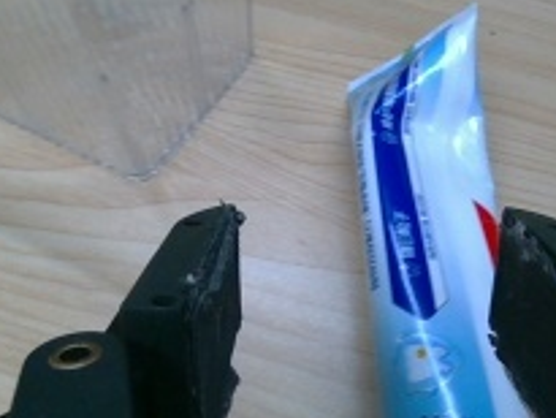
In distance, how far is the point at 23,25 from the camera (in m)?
0.168

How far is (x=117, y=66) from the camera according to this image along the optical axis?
17.3 centimetres

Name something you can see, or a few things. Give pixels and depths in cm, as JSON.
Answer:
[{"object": "tube", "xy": [429, 302], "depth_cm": 14.6}]

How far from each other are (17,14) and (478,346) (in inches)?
5.83

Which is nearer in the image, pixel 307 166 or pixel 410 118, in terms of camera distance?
pixel 410 118

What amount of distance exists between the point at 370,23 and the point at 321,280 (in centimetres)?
12.8

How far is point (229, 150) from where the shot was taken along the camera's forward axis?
222 mm

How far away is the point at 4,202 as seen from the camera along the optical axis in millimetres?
215

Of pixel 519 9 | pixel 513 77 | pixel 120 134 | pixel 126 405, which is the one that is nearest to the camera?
pixel 126 405

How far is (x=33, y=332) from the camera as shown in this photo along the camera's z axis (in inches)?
7.33

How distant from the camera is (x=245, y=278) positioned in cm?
19.3

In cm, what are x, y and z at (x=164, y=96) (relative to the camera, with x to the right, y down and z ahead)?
(-3.7, -3.7, 20.0)

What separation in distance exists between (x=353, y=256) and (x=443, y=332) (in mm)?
58

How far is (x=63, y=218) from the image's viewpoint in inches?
8.26

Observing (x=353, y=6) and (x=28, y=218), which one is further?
(x=353, y=6)

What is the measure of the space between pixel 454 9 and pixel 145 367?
0.237 metres

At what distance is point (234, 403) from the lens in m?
0.170

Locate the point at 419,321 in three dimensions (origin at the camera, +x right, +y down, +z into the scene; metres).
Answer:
(0.035, 0.028, 0.143)
